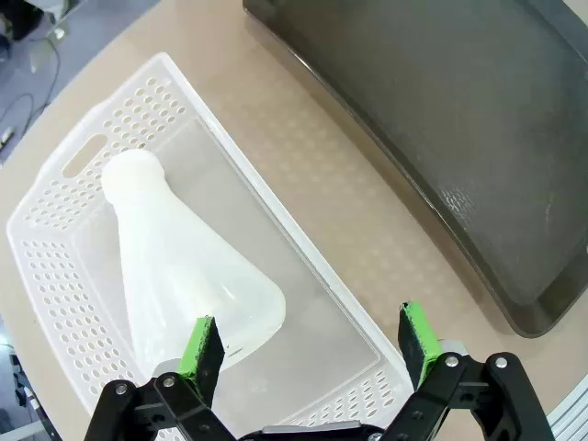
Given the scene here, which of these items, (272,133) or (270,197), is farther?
(272,133)

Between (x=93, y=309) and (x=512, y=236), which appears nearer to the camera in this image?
(x=512, y=236)

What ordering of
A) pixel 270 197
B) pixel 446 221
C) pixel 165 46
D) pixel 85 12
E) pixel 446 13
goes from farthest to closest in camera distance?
pixel 85 12 → pixel 165 46 → pixel 446 13 → pixel 446 221 → pixel 270 197

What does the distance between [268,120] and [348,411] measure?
0.753 feet

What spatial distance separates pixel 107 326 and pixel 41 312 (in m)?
0.070

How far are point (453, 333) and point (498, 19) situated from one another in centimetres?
30.1

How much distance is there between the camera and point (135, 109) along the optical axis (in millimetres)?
231

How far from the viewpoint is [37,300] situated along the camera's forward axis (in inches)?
8.25

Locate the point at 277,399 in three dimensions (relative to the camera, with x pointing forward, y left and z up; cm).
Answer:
(24.3, 1.3, -14.0)

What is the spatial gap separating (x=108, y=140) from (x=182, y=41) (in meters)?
0.139

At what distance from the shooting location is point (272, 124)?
26.7 centimetres

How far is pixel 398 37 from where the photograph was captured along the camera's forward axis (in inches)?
10.08

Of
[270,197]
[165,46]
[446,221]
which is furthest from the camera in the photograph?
[165,46]

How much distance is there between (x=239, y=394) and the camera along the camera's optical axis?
0.246 meters

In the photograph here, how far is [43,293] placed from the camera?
0.220 m

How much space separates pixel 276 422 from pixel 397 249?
17.0 centimetres

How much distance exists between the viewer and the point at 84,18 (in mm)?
1445

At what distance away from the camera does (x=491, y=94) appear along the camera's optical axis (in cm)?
23.8

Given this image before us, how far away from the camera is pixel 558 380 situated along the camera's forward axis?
7.96 inches

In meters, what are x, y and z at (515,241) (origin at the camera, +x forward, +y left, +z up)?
(0.223, -0.176, -0.013)

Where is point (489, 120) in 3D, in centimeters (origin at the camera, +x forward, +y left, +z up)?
(23.7, -16.4, 8.7)

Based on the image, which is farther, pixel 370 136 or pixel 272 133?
pixel 272 133

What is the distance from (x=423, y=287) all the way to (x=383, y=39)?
21.3 cm
